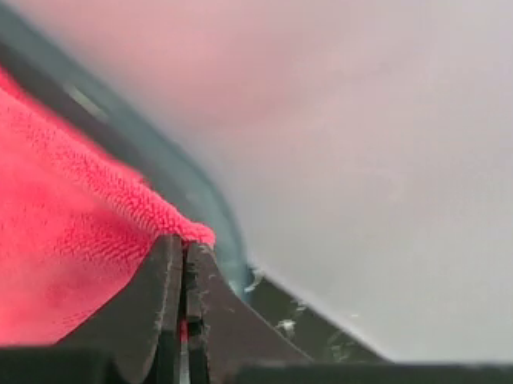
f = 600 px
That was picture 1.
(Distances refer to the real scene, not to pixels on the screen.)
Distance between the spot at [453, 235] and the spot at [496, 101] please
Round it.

9 cm.

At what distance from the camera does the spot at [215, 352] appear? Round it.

8 cm.

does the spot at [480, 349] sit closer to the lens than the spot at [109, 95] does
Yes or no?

No.

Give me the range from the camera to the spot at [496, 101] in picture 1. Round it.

23 cm.

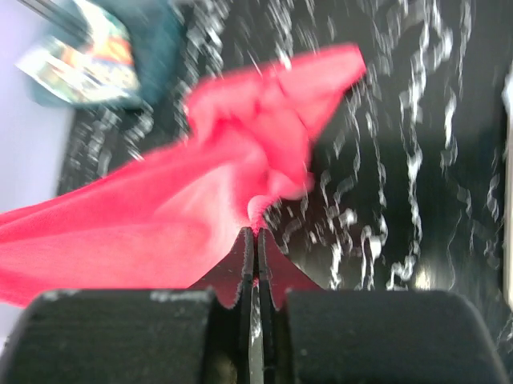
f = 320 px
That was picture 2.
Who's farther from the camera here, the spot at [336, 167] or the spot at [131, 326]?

The spot at [336, 167].

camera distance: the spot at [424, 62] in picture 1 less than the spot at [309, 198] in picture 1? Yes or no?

Yes.

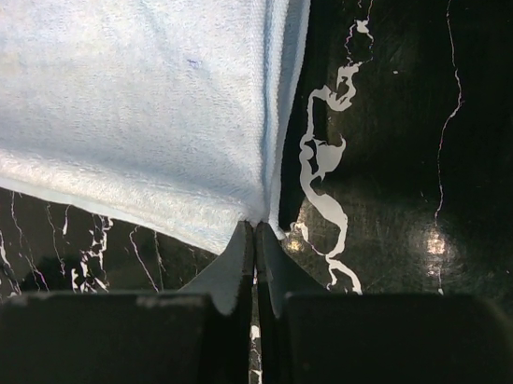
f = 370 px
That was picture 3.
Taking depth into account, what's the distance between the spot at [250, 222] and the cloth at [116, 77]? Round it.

12 cm.

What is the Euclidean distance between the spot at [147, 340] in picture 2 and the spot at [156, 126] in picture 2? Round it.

62 cm.

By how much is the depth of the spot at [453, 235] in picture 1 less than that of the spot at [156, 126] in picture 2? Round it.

30 cm.

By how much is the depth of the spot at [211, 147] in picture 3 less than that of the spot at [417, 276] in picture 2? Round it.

19 cm.

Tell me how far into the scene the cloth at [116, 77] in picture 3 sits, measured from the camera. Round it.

20 cm.

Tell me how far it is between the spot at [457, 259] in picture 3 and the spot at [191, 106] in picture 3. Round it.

15 cm.

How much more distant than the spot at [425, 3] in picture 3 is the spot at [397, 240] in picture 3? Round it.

4 cm.

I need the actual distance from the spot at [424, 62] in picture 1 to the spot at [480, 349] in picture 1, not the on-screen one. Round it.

22 cm.

